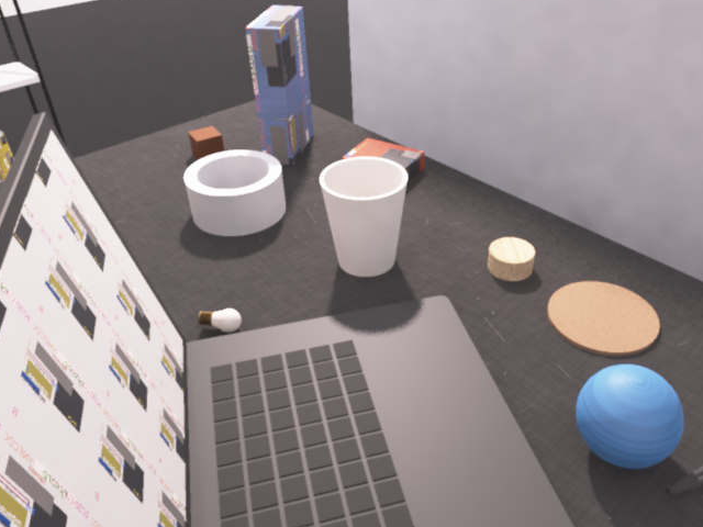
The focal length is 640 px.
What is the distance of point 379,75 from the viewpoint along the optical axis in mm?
1019

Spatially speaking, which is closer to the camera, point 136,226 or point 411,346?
point 411,346

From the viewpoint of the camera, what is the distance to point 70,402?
0.977ft

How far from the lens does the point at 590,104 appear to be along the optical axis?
0.75 metres

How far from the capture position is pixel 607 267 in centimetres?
59.3

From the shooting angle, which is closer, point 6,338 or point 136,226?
point 6,338

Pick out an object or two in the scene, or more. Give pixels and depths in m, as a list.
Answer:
- cylinder (511, 259): 0.574 m
- ball (629, 416): 0.379 m
- coaster (603, 318): 0.529 m

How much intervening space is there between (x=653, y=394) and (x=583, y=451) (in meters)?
0.07

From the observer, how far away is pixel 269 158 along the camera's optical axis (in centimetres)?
69.6

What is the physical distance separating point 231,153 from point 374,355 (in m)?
0.32

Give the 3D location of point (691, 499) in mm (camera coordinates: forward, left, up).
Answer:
(395, -218, -151)

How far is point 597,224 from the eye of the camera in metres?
0.81

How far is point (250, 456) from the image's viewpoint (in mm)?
426

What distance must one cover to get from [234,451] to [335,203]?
8.77 inches

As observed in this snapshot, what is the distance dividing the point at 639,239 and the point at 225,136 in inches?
21.69

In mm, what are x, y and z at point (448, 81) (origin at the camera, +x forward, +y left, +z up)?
(909, -140, 262)

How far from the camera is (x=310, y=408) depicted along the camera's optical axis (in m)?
0.46
